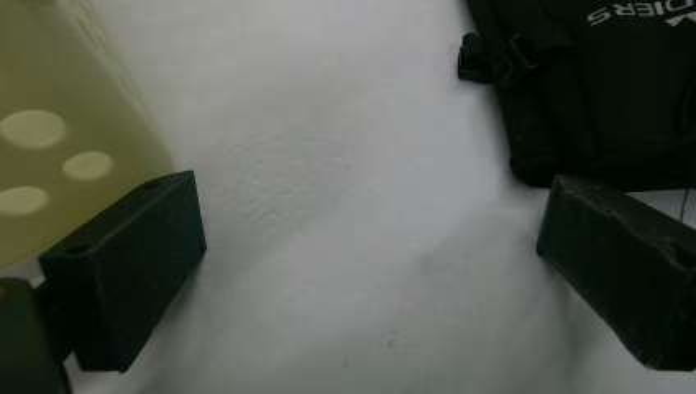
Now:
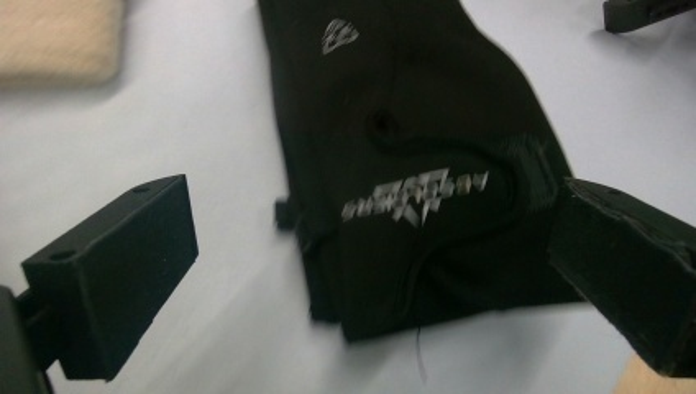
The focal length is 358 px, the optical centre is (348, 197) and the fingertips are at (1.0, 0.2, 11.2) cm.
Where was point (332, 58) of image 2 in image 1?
out of view
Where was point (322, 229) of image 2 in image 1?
[559, 38]
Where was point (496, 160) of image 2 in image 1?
out of view
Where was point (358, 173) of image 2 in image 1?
out of view
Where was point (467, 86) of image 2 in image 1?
out of view
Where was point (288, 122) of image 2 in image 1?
out of view
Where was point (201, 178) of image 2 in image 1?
[365, 18]
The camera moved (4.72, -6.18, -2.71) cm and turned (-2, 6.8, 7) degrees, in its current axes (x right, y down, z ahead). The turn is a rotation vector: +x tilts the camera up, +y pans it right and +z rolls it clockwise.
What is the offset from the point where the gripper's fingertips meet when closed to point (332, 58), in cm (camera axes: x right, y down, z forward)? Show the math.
In image 1: out of view, so can't triangulate
Depth ≈ 15.1 cm
Right of the camera = (x − centre x) × depth / focal length = (332 − 348) × 15.1 / 358 = -0.7 cm
Down from the camera = (y − centre y) × depth / focal length = (58 − 197) × 15.1 / 358 = -5.9 cm
Offset = (right, down, depth) − fingertips = (-0.7, -5.9, 15.1) − (1.0, 0.2, 11.2) = (-1.7, -6.1, 3.9) cm
Would the fingertips close on that exact spot? no
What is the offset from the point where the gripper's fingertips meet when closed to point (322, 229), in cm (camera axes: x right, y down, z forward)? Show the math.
In image 1: (559, 38)
Lens distortion: small
Without the rotation = (559, 38) rotated by (2, -6.8, -7) degrees = (488, 11)
Disparity in y = 11 − 229 = -218 px
Pixels from centre = 11 − 197 = -186 px
Depth = (focal length × move down − pixels from centre × move ahead) / disparity = (358 × (-6.18) − (-186) × (-2.71)) / (-218) = (-2212.44 − 504.06) / (-218) = -2716.5 / (-218) = 12.5 cm
Right of the camera = (x − centre x) × depth / focal length = (322 − 348) × 12.5 / 358 = -0.9 cm
Down from the camera = (y − centre y) × depth / focal length = (229 − 197) × 12.5 / 358 = 1.1 cm
Offset = (right, down, depth) − fingertips = (-0.9, 1.1, 12.5) − (1.0, 0.2, 11.2) = (-1.9, 0.9, 1.3) cm
Would the fingertips close on that exact spot? maybe
